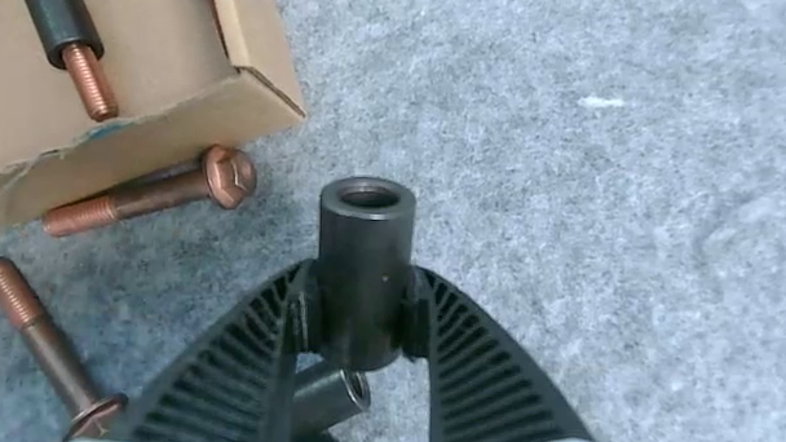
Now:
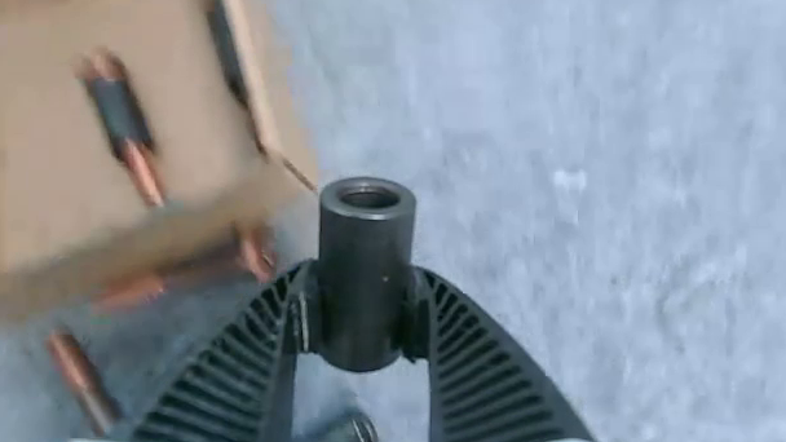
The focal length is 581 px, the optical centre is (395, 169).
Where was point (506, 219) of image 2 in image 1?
[524, 143]
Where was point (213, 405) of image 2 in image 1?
on the gripper
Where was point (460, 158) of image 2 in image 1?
[472, 69]
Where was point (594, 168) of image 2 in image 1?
[631, 88]
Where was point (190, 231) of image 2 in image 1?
[147, 150]
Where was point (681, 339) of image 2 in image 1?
[720, 284]
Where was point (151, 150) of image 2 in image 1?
[96, 51]
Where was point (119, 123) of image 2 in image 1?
[56, 19]
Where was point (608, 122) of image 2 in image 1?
[650, 30]
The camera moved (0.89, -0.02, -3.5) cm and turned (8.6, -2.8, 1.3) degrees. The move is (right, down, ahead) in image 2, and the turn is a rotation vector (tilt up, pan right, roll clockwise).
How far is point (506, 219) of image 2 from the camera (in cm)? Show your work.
In image 1: (524, 143)
Lens distortion: small
With the camera's turn undone = (524, 143) rotated by (-8.6, 2.8, -1.3) degrees = (555, 227)
Disparity in x = 555 − 506 = 49 px
Pixels from centre = 555 − 395 = 160 px
Depth = (focal length × move right − pixels from centre × move ahead) / disparity = (581 × 0.89 − 160 × (-3.5)) / 49 = (517.09 − (-560)) / 49 = 1077.09 / 49 = 22.0 cm
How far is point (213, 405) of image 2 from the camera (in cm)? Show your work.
In image 1: it moves with the camera, so can't triangulate
Depth by eye ≈ 8.5 cm
